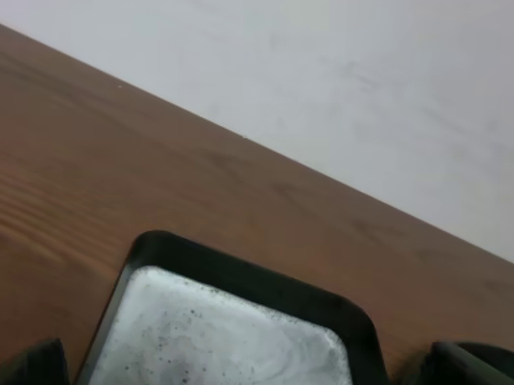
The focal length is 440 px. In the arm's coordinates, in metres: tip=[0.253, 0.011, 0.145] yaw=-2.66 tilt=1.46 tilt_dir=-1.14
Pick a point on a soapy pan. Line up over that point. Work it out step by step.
Soapy pan: pixel (243, 361)
Where the gripper would land: below the image
Gap right in the image ≈ 0.066 m
Gap up in the image ≈ 0.124 m
Image right, in the arm's axes = (cos(yaw), sin(yaw)) = (cos(-2.66), sin(-2.66)) = (-0.886, -0.463)
Image up, in the arm's axes = (-sin(yaw), cos(yaw)) = (0.463, -0.886)
Move = gap right × image right + gap up × image up = 0.066 × (-0.886, -0.463) + 0.124 × (0.463, -0.886) = (-0.001, -0.140) m
New position = tip + move = (0.253, 0.011) + (-0.001, -0.140) = (0.252, -0.129) m
Distance to move = √((-0.001)² + (-0.140)²) = 0.140 m
Lined up before the move (within 0.02 m)? 0.140 ≥ 0.02, so no
